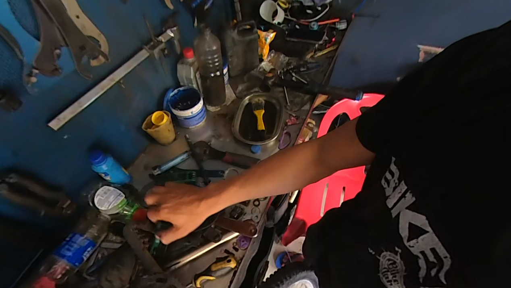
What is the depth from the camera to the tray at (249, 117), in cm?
78.6
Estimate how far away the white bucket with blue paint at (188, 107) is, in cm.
74.5
